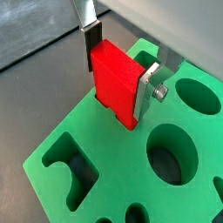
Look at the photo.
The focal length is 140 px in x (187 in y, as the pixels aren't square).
the block at (113,83) z-depth = 14 cm.
camera-to-spot at (159,197) distance = 13 cm.
the spot at (95,34) camera depth = 15 cm.
the spot at (103,19) / the block at (113,83) distance = 28 cm.
depth diff the spot at (103,19) - the spot at (123,122) = 21 cm.
the spot at (11,145) depth estimate = 23 cm.
depth reading for the spot at (122,203) = 13 cm.
